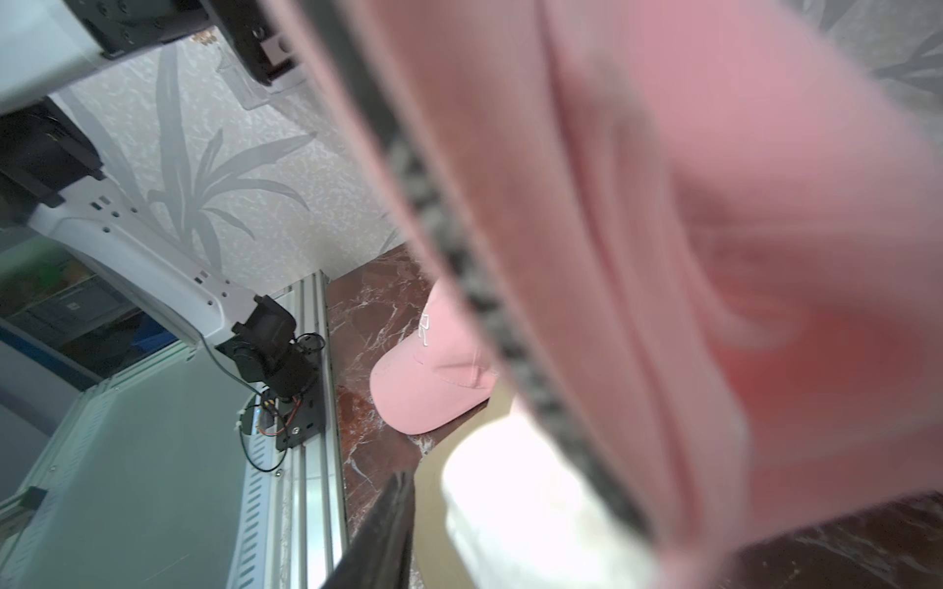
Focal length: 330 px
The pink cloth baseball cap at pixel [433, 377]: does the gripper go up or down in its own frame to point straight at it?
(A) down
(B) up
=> (A)
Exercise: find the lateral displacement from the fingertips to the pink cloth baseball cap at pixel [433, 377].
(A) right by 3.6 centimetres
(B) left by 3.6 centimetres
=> (B)
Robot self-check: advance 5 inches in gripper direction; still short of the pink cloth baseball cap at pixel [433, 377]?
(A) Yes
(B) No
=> (A)
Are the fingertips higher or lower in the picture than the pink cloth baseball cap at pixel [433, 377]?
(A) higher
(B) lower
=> (B)
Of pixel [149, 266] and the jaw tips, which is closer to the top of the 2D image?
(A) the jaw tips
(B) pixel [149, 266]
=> (B)
